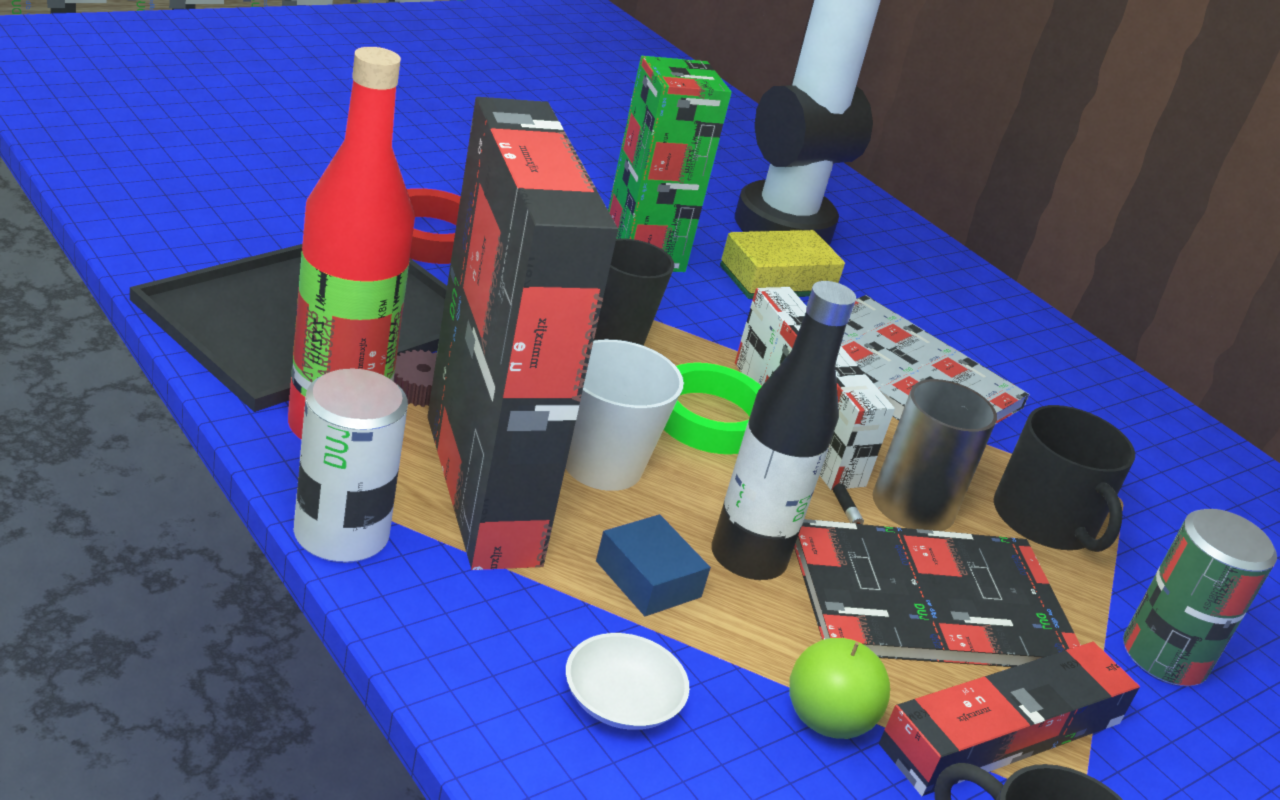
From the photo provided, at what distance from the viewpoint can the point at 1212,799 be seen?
3.182 ft

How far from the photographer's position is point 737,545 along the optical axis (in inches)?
41.31

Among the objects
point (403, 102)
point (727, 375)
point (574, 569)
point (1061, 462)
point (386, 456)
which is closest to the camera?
point (386, 456)

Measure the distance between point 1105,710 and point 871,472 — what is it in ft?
0.975

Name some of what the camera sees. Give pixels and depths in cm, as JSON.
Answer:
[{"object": "bowl", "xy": [627, 681], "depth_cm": 94.2}]

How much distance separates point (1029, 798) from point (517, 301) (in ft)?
1.424

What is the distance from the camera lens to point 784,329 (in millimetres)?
1224

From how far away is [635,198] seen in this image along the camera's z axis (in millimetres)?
1369

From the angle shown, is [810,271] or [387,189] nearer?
[387,189]

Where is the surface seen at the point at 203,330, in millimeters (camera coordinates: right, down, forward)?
(-357, -57, 1173)

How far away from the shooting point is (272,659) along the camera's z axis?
1.952 m

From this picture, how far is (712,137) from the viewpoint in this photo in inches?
53.10

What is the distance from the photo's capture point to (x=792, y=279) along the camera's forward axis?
1.420m

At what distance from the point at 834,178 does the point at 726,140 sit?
0.455 ft

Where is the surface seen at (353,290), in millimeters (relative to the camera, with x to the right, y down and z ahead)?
(-201, -77, 1006)

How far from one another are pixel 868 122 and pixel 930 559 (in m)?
0.553

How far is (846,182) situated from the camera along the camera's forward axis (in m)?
1.699
